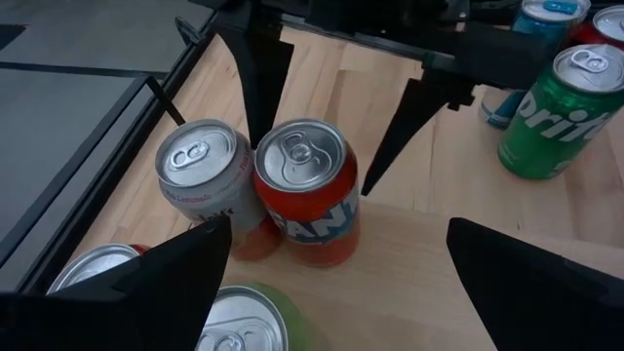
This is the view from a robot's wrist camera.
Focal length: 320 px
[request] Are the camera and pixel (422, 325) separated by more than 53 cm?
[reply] no
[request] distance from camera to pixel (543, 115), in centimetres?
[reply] about 26.5 cm
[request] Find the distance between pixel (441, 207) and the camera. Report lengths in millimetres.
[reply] about 329 mm
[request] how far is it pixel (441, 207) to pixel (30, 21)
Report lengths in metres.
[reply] about 3.674 m
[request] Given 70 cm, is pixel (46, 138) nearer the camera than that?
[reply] no
